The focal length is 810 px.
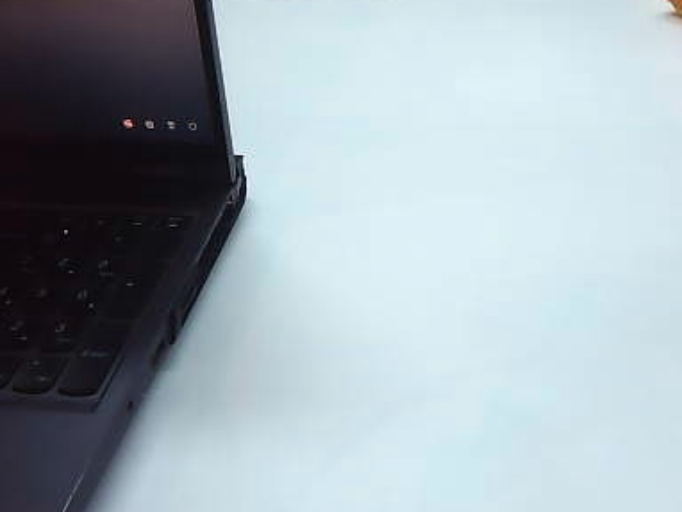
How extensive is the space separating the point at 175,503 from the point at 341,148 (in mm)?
233

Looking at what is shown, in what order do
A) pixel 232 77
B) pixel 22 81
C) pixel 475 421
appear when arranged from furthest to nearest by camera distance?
1. pixel 232 77
2. pixel 22 81
3. pixel 475 421

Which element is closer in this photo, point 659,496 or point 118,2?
point 659,496

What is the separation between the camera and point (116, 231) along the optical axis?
353 millimetres

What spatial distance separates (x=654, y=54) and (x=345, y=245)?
29.1 centimetres

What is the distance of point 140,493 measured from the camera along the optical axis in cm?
26.7

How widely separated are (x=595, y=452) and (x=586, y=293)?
84 mm

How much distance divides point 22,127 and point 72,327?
0.123 m

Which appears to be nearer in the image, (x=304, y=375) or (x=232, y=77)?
(x=304, y=375)

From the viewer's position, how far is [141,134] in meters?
0.372

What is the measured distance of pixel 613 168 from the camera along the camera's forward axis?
40.8 centimetres

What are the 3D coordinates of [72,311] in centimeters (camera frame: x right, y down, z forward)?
(-9.9, 2.0, 31.2)

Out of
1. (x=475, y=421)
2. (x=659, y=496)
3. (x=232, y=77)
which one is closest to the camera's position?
(x=659, y=496)

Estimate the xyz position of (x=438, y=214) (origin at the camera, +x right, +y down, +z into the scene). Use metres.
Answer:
(0.046, -0.020, 0.385)

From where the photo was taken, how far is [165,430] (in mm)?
288

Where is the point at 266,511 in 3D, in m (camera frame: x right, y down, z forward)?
(-0.022, 0.078, 0.257)

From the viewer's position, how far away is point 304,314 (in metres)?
0.331

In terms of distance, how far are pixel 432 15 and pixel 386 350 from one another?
37.5 centimetres

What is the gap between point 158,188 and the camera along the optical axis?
37.9 centimetres

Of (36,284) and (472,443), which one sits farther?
(36,284)

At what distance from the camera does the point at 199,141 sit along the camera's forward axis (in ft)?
1.212

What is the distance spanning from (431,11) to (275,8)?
123 mm

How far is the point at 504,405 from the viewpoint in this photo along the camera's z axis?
11.14 inches
